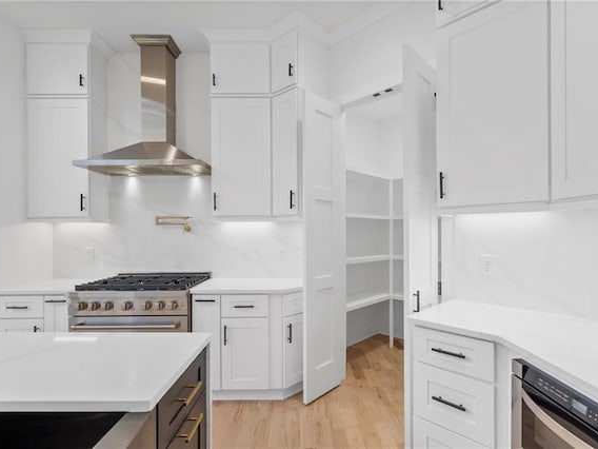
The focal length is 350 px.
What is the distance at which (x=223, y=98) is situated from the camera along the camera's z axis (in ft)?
10.2

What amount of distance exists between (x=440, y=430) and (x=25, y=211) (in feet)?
11.8

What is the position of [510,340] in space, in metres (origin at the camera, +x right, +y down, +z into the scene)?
(0.86, 0.47, 1.41)

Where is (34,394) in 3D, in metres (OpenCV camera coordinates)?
(-0.67, 0.43, 0.90)

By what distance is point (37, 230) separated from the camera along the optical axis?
130 inches

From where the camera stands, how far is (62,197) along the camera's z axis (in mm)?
3168

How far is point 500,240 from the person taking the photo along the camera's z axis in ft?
6.65

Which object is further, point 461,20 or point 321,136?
point 321,136

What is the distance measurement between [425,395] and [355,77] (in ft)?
7.90

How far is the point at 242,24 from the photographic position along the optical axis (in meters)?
3.02

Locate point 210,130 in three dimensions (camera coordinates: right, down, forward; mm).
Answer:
(-876, -931, 3489)

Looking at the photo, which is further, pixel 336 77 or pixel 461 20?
pixel 336 77

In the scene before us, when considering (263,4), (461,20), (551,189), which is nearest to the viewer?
(551,189)

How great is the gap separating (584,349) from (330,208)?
6.30 ft

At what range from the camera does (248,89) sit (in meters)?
3.11

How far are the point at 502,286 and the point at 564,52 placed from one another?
1223 mm

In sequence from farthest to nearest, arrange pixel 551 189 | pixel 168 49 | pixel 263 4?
pixel 168 49, pixel 263 4, pixel 551 189

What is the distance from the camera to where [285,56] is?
298 cm

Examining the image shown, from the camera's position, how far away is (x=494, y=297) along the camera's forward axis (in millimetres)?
2055

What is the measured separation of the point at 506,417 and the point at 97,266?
352 centimetres

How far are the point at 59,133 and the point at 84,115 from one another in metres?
0.27

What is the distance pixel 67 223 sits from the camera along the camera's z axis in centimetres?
348

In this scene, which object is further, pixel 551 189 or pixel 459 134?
pixel 459 134
